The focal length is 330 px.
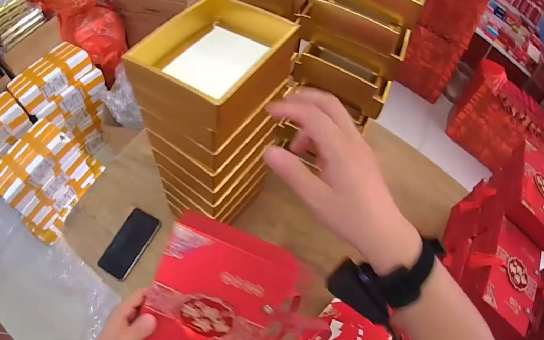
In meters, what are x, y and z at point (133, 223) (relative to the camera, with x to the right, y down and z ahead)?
(-0.302, 0.113, 0.656)

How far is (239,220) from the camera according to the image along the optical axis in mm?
718

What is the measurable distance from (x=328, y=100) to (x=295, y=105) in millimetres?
27

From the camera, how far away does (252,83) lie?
316mm

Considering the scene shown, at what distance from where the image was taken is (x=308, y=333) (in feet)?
1.951

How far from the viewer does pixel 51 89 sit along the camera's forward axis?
1.141m

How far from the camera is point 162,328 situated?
306 millimetres

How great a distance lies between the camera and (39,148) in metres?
1.031

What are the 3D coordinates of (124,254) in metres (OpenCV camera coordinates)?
(-0.311, 0.176, 0.621)

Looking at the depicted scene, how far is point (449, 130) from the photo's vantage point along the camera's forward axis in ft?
6.277

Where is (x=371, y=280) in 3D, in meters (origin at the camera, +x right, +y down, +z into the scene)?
(0.088, 0.088, 0.257)

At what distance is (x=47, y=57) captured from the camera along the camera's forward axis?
117.3 cm

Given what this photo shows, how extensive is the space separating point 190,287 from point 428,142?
193.8 cm

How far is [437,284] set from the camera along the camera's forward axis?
0.223 metres
